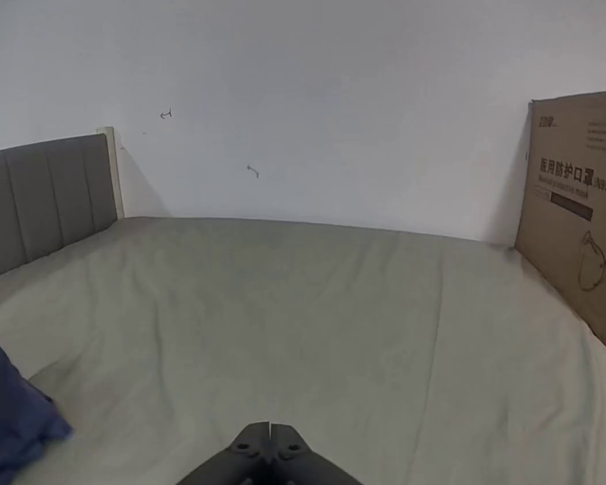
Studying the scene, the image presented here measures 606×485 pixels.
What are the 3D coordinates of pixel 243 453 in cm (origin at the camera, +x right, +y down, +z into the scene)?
(-1.6, 6.1, 8.1)

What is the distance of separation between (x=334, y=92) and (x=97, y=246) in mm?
877

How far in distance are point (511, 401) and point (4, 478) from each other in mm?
592

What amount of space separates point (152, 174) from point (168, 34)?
21.71 inches

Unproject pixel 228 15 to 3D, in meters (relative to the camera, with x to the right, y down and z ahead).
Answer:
(-0.230, -0.797, 0.955)

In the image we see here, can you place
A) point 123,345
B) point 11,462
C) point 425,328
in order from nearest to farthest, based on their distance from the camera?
point 11,462 < point 123,345 < point 425,328

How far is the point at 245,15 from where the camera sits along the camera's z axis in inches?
37.38

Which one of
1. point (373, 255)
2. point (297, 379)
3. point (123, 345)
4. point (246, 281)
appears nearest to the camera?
point (297, 379)

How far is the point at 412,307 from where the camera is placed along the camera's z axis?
0.566 m

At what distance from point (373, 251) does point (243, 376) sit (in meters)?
0.558

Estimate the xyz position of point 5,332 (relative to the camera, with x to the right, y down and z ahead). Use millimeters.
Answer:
(-534, 143, 408)

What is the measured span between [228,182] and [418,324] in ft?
2.803

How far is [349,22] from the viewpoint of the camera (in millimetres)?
909

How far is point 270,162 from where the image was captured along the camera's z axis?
109.8 cm

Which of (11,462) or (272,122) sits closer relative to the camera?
(11,462)

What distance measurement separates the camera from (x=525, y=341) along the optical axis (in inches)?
18.17

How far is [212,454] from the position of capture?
261 mm

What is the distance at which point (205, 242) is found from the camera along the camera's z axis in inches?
34.97

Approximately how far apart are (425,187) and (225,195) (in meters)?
0.687

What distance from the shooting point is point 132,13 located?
984 millimetres

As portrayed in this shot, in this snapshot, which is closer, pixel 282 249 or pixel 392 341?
pixel 392 341

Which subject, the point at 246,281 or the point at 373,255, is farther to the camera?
the point at 373,255

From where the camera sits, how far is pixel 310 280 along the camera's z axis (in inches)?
25.95
